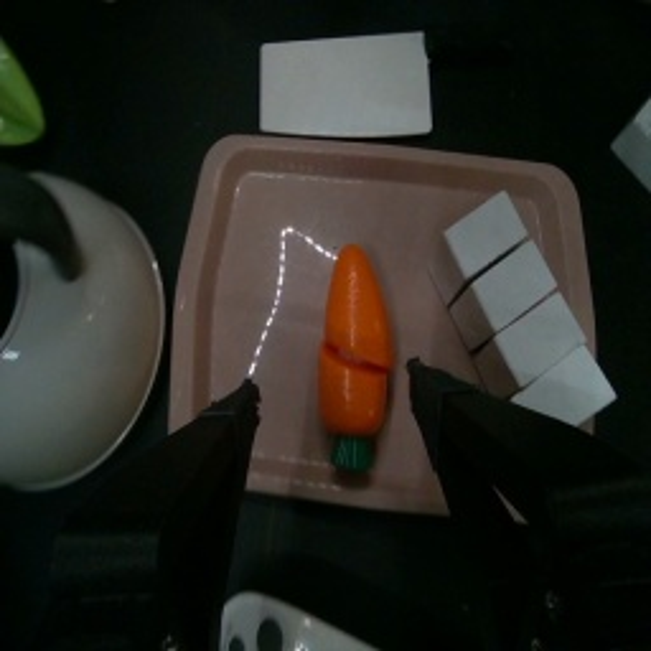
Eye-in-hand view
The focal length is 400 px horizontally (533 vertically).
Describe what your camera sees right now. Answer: My gripper is over a pinkish tray on a dark surface, with a toy carrot in the middle of the tray and a row of white blocks at its right side. A white, rounded vessel with a dark handle is to the left, and a flat white rectangular piece lies just beyond the tray. Parts of other objects, including something bright green, show at the edges of the view.
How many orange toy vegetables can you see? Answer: There is one orange toy vegetable.
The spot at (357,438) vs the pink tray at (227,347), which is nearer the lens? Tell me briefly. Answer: The spot at (357,438), I think.
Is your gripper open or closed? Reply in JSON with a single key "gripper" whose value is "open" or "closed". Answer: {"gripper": "open"}
